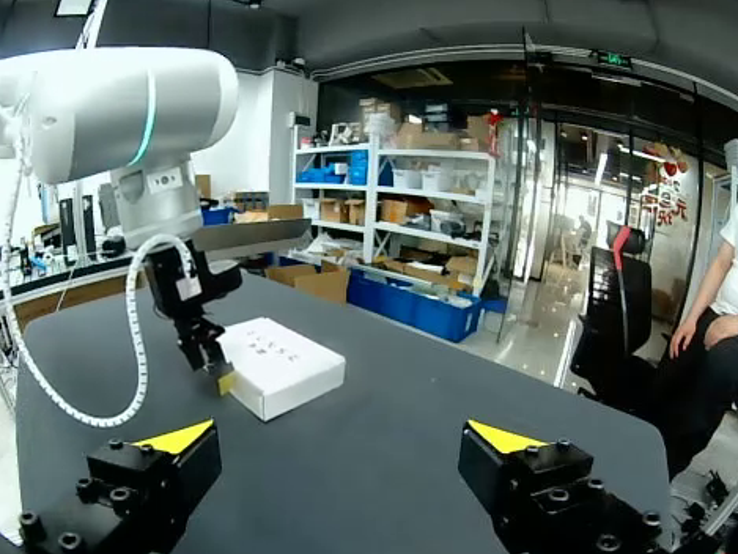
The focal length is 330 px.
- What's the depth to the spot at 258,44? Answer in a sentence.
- Its depth is about 9.9 ft.
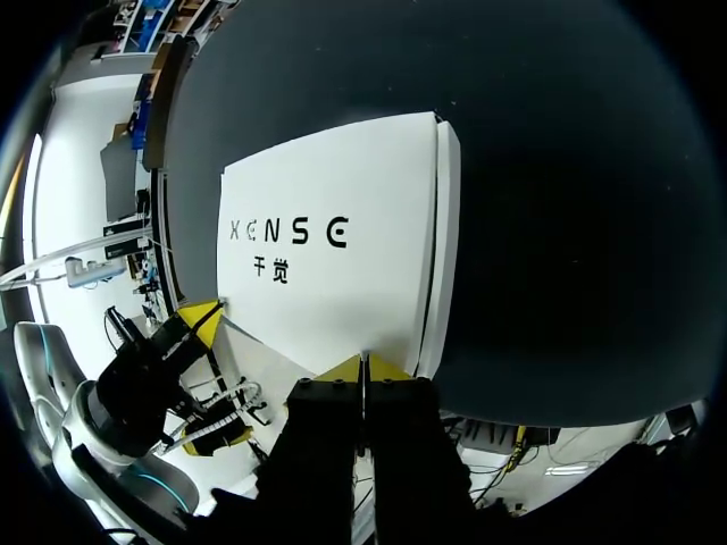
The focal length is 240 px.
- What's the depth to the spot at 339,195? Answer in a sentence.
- Its depth is about 0.3 ft.
